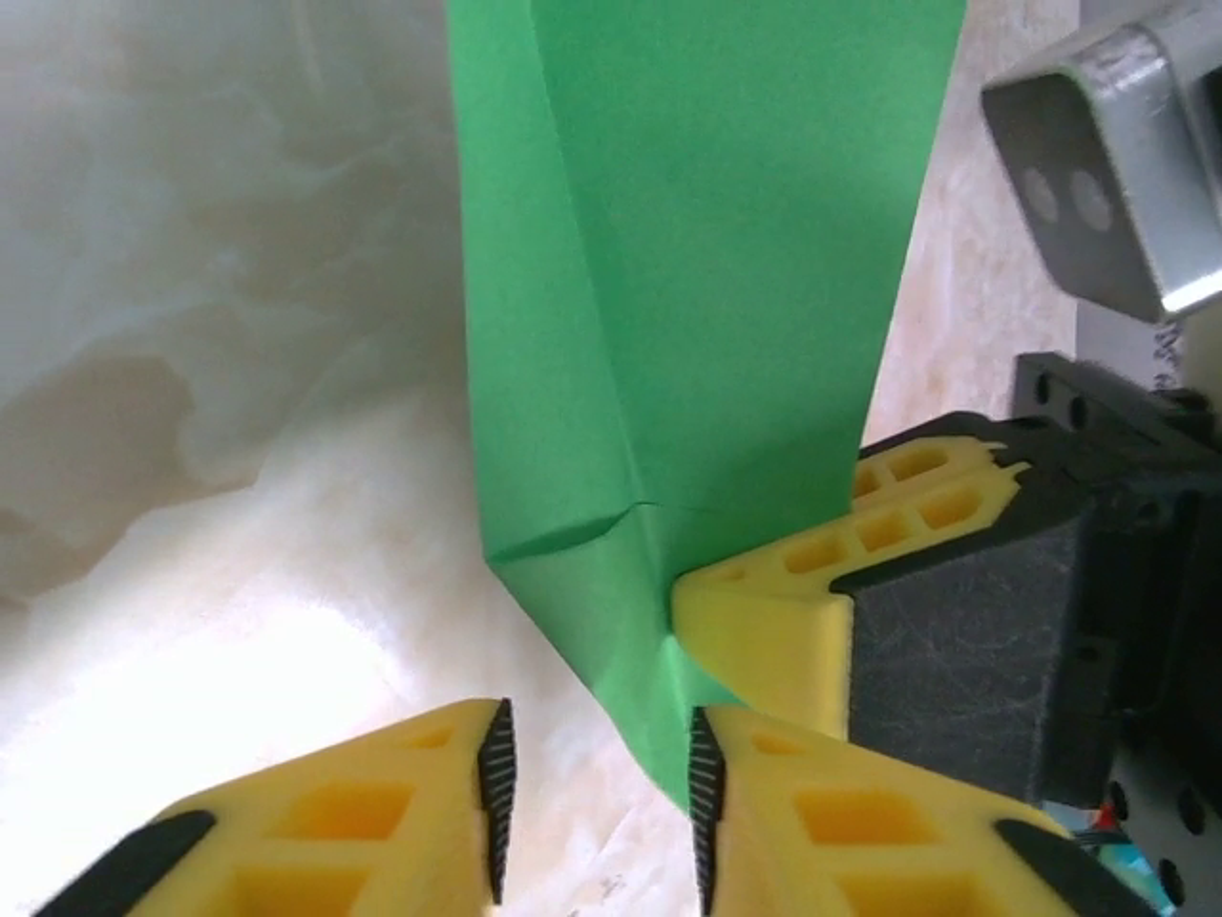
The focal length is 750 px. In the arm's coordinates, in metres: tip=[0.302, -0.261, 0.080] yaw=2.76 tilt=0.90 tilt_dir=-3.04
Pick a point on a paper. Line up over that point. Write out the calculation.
Paper: pixel (707, 287)
Going straight down, the gripper lands at: (338, 631)
Error right in the picture: about 0.030 m
Error up in the picture: about 0.059 m
Picture right, in the arm's axes = (cos(yaw), sin(yaw)) = (cos(2.76), sin(2.76)) = (-0.928, 0.372)
Picture up, in the arm's axes = (-sin(yaw), cos(yaw)) = (-0.372, -0.928)
Move = error right * picture right + error up * picture up = 0.030 * (-0.928, 0.372) + 0.059 * (-0.372, -0.928) = (-0.050, -0.044) m
Target = tip + move = (0.302, -0.261) + (-0.050, -0.044) = (0.252, -0.305) m
Length of the move = sqrt((-0.050)^2 + (-0.044)^2) = 0.067 m
Lined up before the move (within 0.02 m)? 0.067 >= 0.02, so no
